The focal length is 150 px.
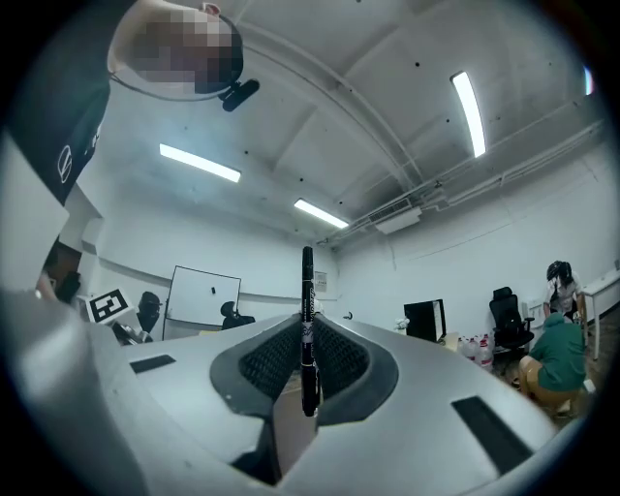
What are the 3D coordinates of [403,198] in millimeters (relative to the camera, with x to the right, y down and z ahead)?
(1789, -883, 2411)

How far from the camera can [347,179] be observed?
271.7 centimetres

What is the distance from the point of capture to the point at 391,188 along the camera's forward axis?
9.287 ft

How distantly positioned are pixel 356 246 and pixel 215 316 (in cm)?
392.7

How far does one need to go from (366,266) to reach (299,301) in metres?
2.002

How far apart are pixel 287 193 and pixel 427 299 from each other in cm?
364.7

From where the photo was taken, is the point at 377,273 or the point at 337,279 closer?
the point at 377,273

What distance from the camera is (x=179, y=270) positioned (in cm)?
208.1

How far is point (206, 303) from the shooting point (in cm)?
220.6

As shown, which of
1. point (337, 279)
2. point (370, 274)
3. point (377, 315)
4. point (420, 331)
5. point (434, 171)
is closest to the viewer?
point (420, 331)

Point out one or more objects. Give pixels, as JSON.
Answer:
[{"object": "pen", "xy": [306, 319]}]

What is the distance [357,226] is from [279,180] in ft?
7.049

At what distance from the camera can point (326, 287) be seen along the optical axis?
13.670 ft

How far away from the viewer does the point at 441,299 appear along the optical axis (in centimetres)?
144.0

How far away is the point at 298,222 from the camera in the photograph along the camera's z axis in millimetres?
3854

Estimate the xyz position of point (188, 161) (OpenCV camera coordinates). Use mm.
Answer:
(-1659, -1153, 1510)

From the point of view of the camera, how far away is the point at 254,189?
2.858m

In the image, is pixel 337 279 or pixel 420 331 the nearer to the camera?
pixel 420 331
